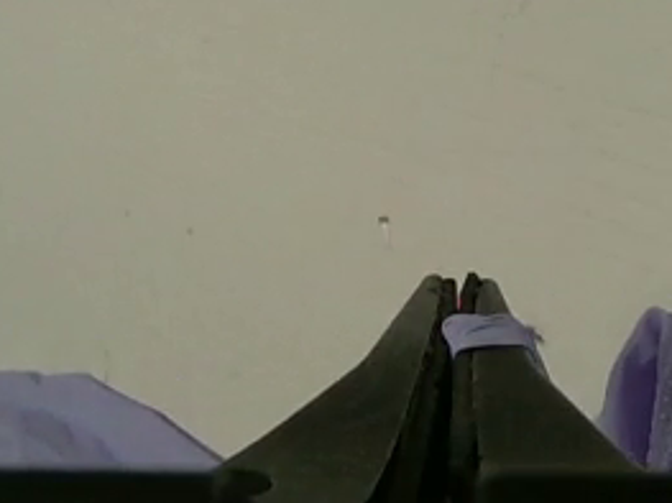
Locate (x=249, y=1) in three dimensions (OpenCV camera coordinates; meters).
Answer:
(-0.029, -0.086, 0.347)

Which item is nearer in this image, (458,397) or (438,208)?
(458,397)

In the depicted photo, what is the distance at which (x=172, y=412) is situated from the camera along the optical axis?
0.35 m

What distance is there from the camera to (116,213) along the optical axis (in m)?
0.39

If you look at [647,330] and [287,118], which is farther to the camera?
[287,118]

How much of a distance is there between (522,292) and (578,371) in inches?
1.04

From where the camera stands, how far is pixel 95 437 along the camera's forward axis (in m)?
0.38

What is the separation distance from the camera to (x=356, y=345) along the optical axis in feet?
0.98

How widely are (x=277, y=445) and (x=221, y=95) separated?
0.28 meters

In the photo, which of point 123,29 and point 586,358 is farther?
point 123,29

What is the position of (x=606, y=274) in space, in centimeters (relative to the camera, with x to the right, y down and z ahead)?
(6.7, 0.6, 24.3)

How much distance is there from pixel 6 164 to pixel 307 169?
0.599 feet

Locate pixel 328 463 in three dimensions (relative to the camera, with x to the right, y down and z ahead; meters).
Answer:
(0.000, 0.017, 0.082)

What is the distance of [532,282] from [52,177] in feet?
0.77

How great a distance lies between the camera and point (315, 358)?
12.23 inches

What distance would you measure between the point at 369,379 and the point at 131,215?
0.29 m

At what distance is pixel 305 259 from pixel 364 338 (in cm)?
3.5

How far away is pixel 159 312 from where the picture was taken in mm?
366

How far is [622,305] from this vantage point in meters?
0.24

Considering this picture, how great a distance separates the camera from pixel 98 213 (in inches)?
15.66

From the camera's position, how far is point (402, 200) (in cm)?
29.2

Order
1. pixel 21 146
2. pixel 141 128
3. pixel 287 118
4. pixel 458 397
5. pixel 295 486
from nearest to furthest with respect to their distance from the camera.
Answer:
pixel 295 486, pixel 458 397, pixel 287 118, pixel 141 128, pixel 21 146

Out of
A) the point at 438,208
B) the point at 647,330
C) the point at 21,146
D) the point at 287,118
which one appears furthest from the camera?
the point at 21,146
